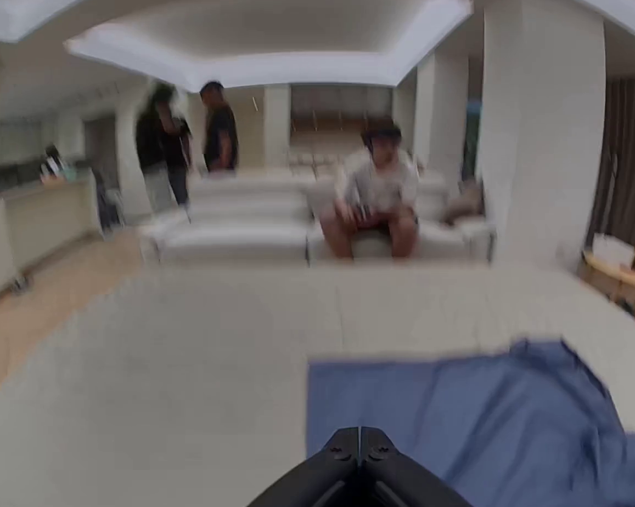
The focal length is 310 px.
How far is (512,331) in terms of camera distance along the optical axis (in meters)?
0.72

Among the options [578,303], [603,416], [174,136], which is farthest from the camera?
[174,136]

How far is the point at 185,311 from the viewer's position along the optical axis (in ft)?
2.94

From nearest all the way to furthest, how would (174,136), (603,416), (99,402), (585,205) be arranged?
(603,416), (99,402), (585,205), (174,136)

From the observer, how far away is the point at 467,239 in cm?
205.0

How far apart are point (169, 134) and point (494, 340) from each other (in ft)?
9.68

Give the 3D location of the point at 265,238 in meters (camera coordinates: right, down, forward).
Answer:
(-0.366, -0.109, 2.202)

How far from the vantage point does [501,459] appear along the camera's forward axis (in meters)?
0.37

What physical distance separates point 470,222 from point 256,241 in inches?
61.95

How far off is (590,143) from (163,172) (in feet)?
11.47

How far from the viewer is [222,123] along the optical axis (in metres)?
2.71

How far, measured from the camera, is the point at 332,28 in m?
3.48

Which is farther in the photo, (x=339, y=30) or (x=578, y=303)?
(x=339, y=30)

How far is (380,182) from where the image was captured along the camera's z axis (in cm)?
194.6

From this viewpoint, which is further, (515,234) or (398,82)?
(398,82)

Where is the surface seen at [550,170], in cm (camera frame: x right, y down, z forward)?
(159.1, -64.5, 173.0)

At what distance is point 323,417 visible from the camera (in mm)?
498

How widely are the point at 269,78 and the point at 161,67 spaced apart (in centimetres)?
198.1

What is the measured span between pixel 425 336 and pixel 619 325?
731 millimetres

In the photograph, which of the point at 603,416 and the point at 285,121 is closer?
the point at 603,416

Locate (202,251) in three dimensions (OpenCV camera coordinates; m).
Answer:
(-0.849, -0.032, 2.220)

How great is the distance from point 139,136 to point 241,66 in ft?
12.37

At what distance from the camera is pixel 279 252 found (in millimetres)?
2187
